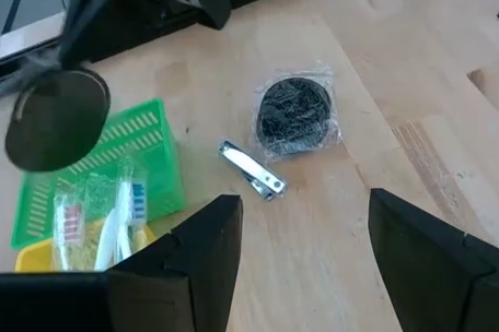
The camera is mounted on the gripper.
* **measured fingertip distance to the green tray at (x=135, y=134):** 30.9 cm.
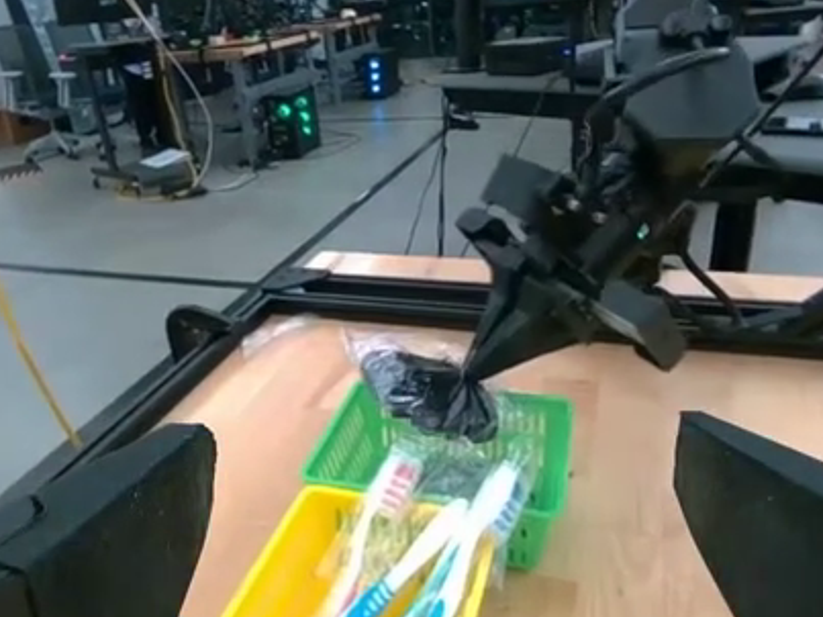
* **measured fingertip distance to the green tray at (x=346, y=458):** 34.5 cm.
